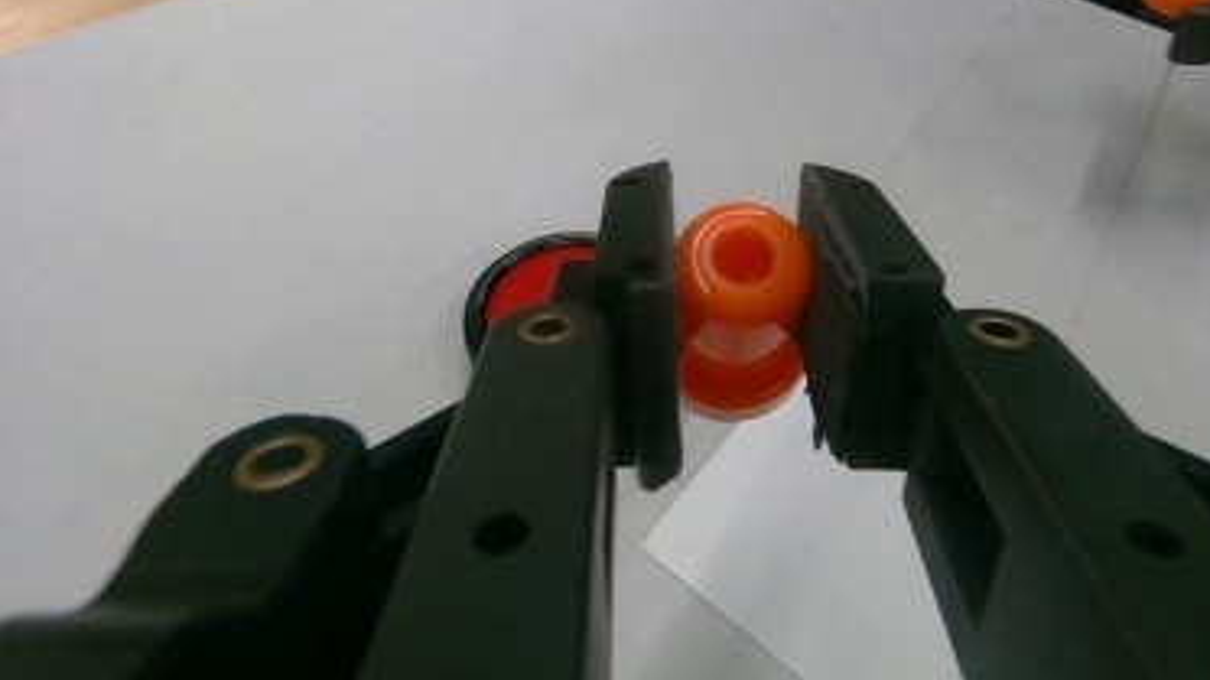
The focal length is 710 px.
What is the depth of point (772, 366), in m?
0.103
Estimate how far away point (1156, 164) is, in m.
0.336
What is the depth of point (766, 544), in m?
0.190
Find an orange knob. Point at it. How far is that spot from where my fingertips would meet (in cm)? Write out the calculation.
Where the fingertips would meet: pixel (717, 262), depth ≈ 10.8 cm
Orange knob: pixel (739, 252), depth ≈ 10.2 cm
Forward = object depth − fingertip depth = 10.2 − 10.8 = -0.6 cm
Right of the fingertips ≈ 0.3 cm
Down from the fingertips ≈ -0.1 cm
Total distance = √(forward² + right² + down²) = √((-0.6)² + 0.3² + (-0.1)²) = 0.7 cm
